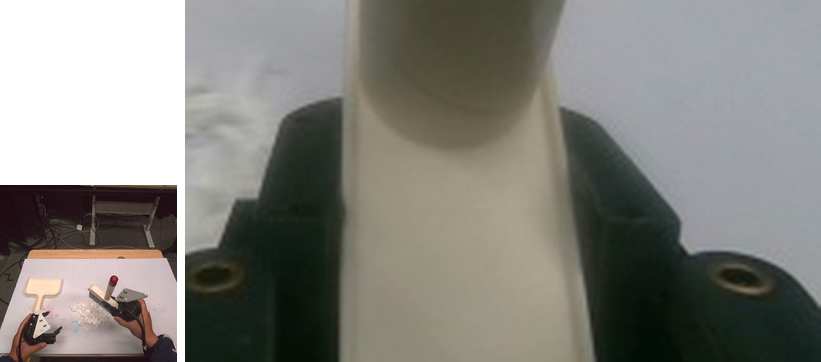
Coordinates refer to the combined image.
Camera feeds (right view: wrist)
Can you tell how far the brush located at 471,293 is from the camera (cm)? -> About 8.3 cm.
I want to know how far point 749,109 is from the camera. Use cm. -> About 32.2 cm.
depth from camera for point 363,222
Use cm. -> About 8.6 cm.
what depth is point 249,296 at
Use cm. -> About 6.7 cm.
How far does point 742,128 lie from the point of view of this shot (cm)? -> About 31.4 cm.
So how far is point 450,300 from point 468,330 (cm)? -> About 0.4 cm.
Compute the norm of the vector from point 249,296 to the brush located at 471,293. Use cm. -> About 2.6 cm.
